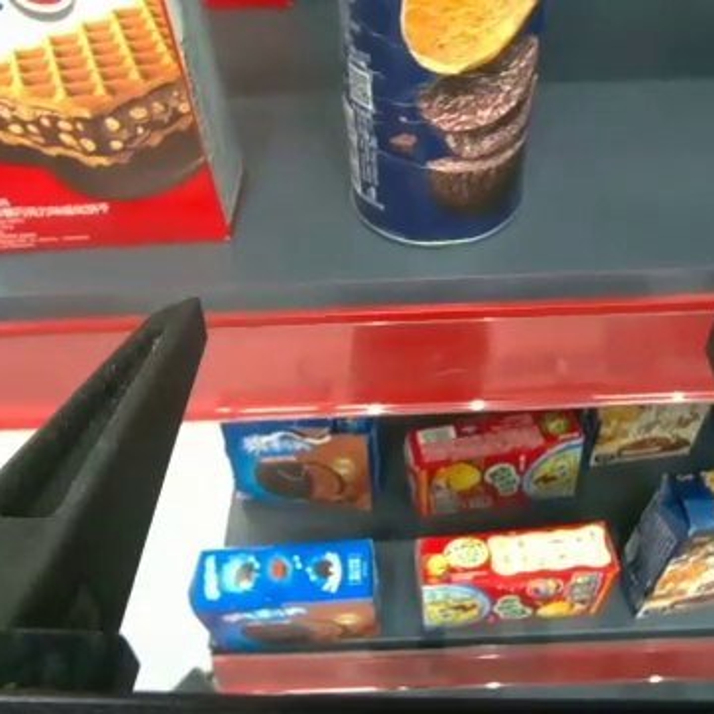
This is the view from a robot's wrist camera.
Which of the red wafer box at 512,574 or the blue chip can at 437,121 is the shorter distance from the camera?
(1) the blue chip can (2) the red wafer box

1

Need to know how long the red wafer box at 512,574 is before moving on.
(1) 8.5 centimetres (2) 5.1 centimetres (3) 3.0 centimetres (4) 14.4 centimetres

4

